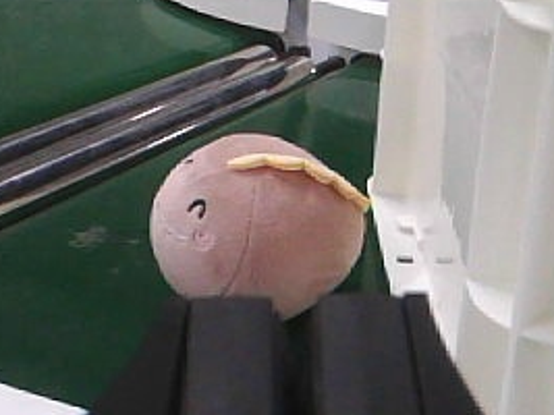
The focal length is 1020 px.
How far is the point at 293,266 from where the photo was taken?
1.365 feet

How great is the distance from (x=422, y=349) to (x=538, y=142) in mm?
179

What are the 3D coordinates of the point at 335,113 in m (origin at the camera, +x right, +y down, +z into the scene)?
(0.039, -0.064, 0.688)

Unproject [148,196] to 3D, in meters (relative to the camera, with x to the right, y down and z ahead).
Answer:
(-0.071, -0.007, 0.568)

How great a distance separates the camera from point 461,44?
1.288 feet

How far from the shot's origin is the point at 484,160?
0.965ft

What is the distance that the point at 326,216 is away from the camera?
1.393 feet

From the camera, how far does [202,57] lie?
0.751m

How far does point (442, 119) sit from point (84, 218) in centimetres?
19.5

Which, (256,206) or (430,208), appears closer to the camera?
(256,206)

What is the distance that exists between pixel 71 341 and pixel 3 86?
29.6 centimetres

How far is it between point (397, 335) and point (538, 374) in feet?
0.659

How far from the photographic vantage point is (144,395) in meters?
0.097

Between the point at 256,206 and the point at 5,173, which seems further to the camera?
the point at 5,173

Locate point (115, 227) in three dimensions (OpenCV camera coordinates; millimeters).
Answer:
(-83, 10, 534)

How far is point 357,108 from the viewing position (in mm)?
696

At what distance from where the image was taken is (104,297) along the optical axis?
0.471 m

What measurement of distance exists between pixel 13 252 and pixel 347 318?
42.8cm

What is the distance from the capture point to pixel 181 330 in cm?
10.7

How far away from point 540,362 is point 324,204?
150 mm
